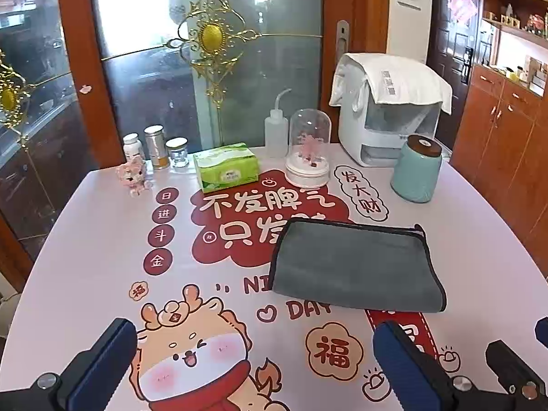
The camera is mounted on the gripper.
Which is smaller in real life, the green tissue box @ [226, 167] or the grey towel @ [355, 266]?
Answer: the green tissue box
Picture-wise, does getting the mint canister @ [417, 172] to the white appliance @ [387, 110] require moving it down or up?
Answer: up
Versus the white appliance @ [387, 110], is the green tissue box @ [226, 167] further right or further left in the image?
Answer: left
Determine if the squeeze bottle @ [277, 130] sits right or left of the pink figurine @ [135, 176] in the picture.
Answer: right
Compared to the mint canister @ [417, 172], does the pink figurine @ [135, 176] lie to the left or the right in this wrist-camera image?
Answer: left
